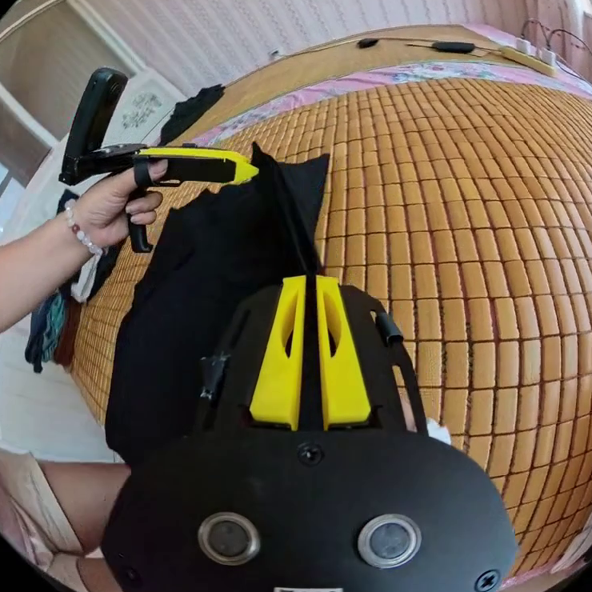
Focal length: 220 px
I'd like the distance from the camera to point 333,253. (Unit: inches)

~9.5in.

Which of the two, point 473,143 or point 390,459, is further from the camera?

Point 473,143.

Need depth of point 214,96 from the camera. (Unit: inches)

~36.5in.

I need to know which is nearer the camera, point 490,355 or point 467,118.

Point 490,355.

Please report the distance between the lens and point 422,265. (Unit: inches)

~7.6in.

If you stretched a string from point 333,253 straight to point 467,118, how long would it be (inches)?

~12.7in.

